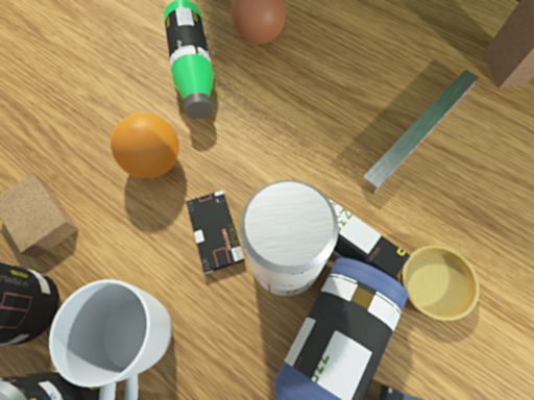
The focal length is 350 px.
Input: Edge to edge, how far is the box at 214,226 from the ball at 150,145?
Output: 4 centimeters.
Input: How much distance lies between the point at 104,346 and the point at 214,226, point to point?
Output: 14 centimeters.
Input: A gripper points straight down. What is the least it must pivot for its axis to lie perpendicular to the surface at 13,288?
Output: 90 degrees.
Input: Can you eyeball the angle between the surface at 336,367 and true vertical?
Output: 90 degrees.
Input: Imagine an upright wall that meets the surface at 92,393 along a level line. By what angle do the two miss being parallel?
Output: 0 degrees.
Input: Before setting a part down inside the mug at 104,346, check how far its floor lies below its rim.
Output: 7 centimeters.
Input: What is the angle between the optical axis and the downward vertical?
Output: 22 degrees.
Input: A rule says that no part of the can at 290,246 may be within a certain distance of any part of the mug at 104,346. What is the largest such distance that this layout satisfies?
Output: 8 centimeters.
